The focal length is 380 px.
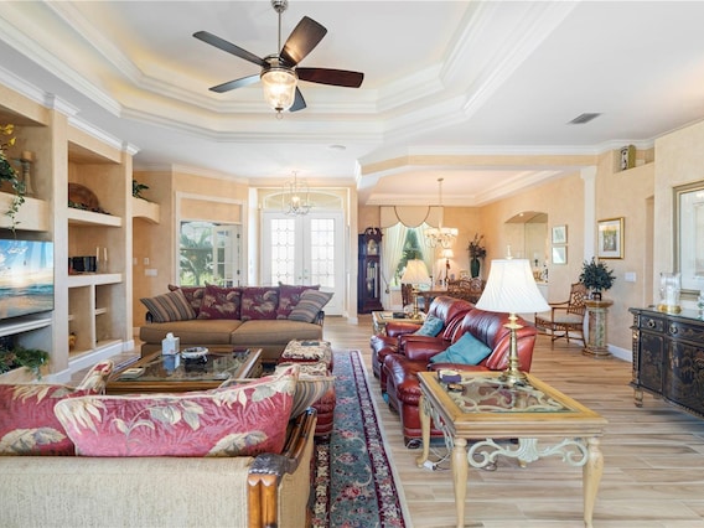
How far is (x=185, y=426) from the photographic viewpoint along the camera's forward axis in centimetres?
109

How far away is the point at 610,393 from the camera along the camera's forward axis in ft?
12.8

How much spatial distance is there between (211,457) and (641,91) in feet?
15.6

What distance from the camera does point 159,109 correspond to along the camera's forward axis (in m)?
4.51

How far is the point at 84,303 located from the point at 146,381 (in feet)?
9.30

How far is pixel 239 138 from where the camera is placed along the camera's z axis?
5.07 m

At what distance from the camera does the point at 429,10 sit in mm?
3137

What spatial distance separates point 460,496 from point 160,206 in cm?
645

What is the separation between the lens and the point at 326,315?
326 inches

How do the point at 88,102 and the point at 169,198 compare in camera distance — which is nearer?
the point at 88,102

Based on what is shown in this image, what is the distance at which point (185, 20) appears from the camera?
10.5 ft

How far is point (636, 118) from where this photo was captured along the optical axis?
452 centimetres

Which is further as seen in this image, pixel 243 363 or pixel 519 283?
pixel 243 363

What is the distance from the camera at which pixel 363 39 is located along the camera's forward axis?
3540mm

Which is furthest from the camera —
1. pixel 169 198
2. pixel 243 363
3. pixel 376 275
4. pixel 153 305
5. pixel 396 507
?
pixel 376 275

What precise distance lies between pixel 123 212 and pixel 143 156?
124 centimetres

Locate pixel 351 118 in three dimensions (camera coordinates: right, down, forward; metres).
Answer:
(-0.02, -1.91, 4.98)

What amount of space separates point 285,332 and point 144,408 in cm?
342

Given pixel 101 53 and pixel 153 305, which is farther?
pixel 153 305

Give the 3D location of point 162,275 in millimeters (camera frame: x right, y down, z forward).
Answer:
(-3329, 208, 6519)

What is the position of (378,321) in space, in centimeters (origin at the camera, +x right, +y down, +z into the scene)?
(31, 69, 454)

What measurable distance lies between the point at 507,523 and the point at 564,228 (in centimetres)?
578

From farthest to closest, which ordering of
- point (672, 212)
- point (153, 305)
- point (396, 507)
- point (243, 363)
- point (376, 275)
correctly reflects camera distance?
point (376, 275), point (153, 305), point (672, 212), point (243, 363), point (396, 507)
